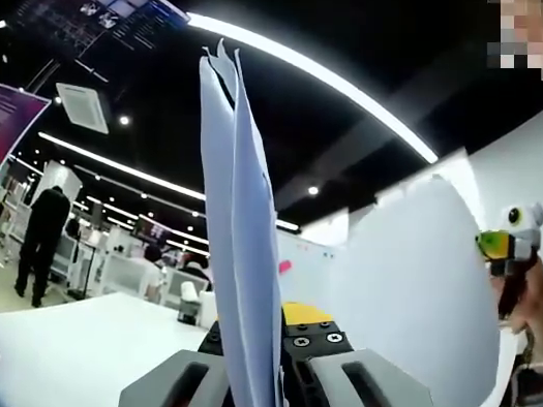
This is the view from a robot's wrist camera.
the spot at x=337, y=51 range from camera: 1.6 m
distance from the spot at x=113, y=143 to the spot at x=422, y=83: 4.7 m
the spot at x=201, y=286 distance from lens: 2.2 m
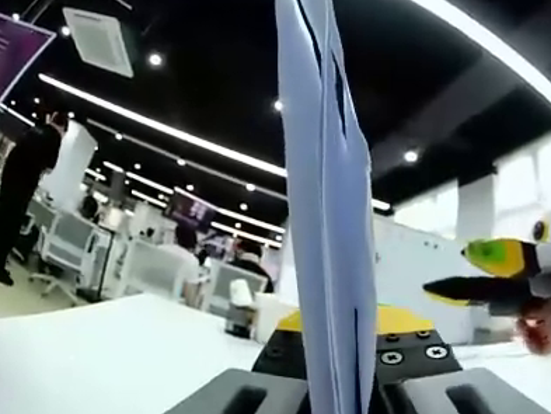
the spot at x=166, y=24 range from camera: 2.4 m
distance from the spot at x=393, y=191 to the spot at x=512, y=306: 4.6 m
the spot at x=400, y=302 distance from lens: 1.3 m
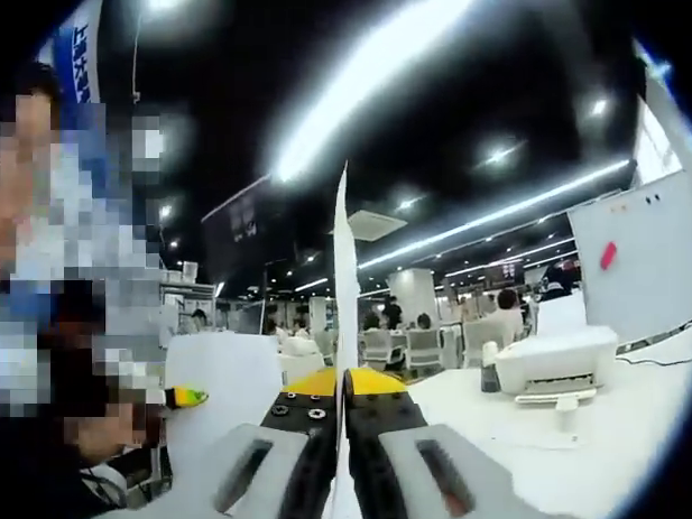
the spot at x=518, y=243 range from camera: 4.7 m
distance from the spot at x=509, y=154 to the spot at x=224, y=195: 4.0 m
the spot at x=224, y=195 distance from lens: 2.9 m
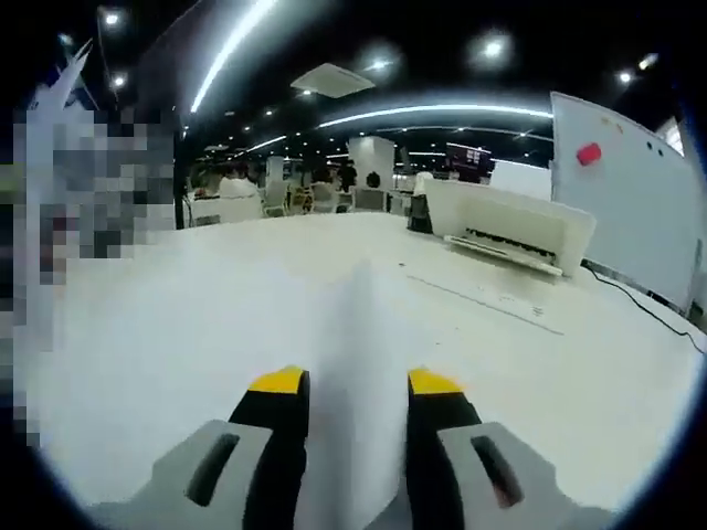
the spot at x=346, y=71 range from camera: 2.2 m
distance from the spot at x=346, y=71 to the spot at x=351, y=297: 3.3 m
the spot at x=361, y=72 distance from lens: 2.5 m
